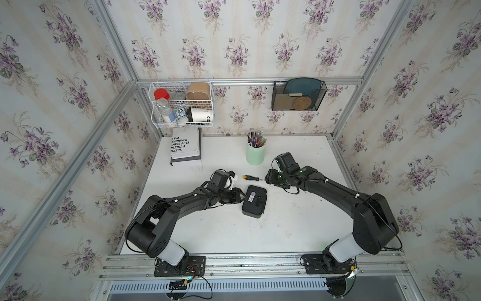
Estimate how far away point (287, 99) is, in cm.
96.2
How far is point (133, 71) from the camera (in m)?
0.918
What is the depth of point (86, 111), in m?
0.688
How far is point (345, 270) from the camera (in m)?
0.731
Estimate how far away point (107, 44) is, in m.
0.783
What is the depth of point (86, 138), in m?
0.674
